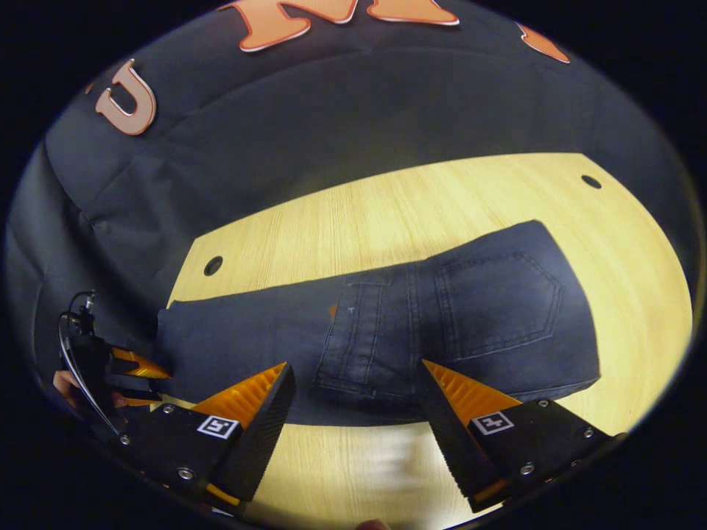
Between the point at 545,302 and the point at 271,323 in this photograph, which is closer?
the point at 545,302

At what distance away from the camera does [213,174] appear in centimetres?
41.3

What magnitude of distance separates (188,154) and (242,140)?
138mm

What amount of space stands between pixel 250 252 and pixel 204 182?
229 millimetres

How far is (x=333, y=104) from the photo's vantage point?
31.3 cm

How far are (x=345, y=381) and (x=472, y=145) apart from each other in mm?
507

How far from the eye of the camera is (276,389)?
0.365 feet

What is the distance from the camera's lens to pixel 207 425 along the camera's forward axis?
0.06 m

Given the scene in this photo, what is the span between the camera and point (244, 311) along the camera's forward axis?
12.13 inches

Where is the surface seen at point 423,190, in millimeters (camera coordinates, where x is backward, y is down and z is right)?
(-392, -153, 125)

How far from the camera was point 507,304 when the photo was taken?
0.585 feet

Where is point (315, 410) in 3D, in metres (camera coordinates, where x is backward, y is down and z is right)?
(-0.190, 0.163, -0.037)

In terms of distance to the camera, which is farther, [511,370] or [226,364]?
[226,364]

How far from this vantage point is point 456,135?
0.36 m

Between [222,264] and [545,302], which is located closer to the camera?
[545,302]

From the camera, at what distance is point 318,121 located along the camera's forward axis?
342 millimetres

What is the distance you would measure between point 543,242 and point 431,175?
0.910ft
